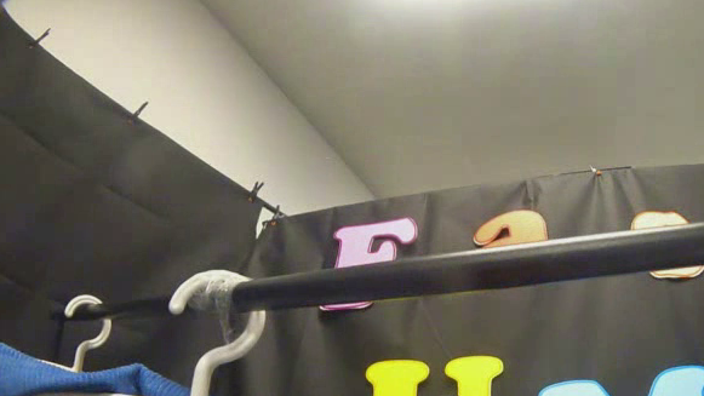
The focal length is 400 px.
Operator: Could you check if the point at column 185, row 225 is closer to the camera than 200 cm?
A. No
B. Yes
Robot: B
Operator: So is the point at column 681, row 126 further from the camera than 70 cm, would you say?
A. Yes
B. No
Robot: A
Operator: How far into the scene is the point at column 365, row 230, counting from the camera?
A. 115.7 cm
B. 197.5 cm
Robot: A
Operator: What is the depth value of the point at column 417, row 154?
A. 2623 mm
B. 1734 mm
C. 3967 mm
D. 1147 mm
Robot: A
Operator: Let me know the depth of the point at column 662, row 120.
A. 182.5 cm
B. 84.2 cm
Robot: A
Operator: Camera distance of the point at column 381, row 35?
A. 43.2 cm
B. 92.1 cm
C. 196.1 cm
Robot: C
